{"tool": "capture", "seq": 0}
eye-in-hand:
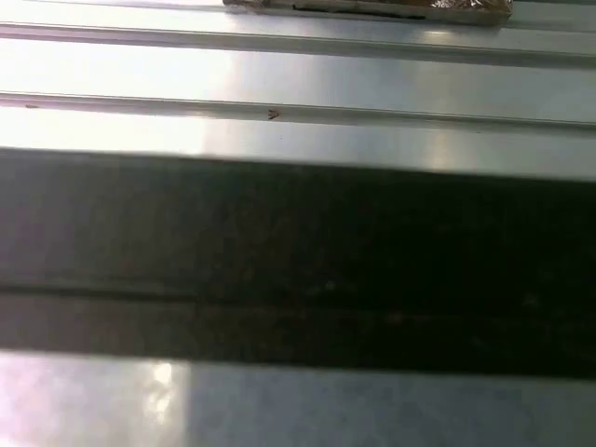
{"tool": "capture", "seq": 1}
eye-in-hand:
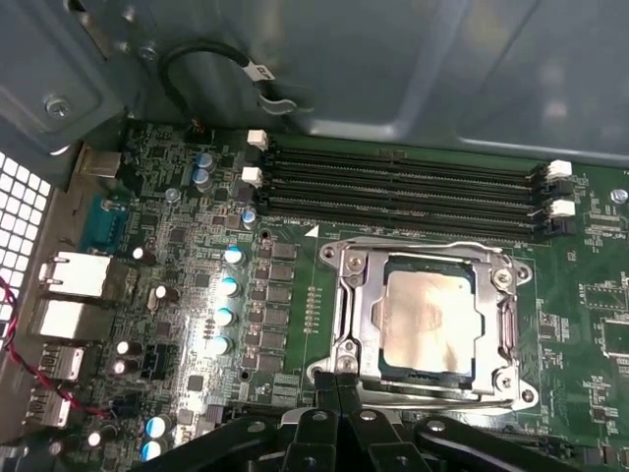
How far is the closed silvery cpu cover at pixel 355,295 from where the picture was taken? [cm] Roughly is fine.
18 cm

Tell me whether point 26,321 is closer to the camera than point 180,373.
yes

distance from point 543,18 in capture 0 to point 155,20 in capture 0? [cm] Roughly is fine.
22 cm

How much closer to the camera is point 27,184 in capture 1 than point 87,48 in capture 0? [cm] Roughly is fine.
6 cm

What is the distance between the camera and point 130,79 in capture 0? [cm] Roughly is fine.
20 cm

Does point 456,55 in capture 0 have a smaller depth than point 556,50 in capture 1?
no

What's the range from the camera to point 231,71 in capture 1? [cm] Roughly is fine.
17 cm

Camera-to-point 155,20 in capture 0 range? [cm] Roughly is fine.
21 cm

